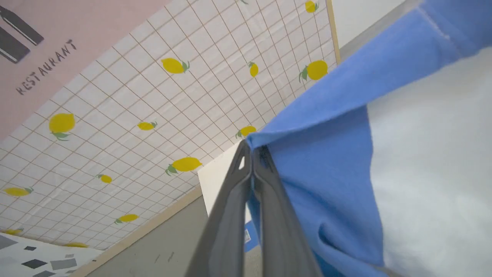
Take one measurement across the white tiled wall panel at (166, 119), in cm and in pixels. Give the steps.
Real size ≈ 47.2 cm
Opposite edges: (108, 50), (205, 164)
Apparent size = √((205 - 108)² + (164 - 50)²) = 150 px
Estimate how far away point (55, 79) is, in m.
0.415
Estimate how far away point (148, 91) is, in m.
0.512
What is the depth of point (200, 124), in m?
0.634
